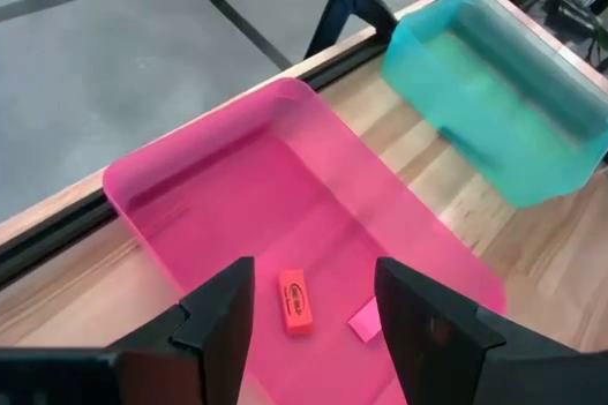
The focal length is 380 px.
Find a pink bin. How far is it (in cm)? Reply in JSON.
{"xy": [260, 184], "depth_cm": 34.2}
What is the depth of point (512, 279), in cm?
37.0
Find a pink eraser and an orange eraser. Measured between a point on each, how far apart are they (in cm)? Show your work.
Pink eraser: pixel (366, 324), depth: about 30.5 cm
Orange eraser: pixel (293, 293), depth: about 30.1 cm
Difference across the image: about 6.5 cm
Depth difference = 30.5 - 30.1 = 0.4 cm
Total distance = sqrt(difference across the image^2 + depth difference^2) = sqrt(6.5^2 + 0.4^2) = 6.5 cm
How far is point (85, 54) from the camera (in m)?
1.436
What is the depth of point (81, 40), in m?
1.460
